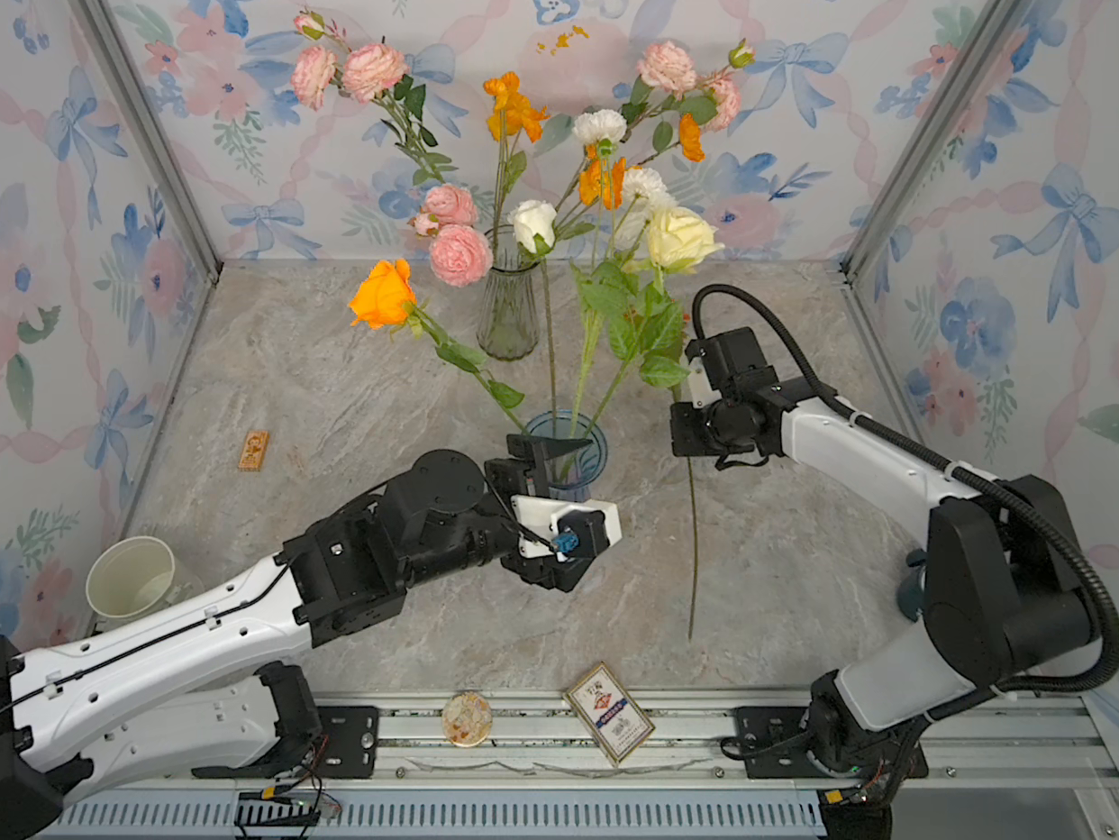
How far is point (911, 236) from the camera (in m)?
1.118
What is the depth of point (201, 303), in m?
1.238
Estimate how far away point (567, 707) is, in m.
0.784
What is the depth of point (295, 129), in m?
1.054
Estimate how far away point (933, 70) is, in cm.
98.1
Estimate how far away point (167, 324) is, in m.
1.134
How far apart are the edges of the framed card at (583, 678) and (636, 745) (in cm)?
8.6
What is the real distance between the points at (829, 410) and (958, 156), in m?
0.637
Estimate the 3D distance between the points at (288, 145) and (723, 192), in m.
0.726
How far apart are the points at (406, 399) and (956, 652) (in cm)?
74.9
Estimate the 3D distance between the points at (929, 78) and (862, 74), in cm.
9.9
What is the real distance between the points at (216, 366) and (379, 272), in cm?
58.6
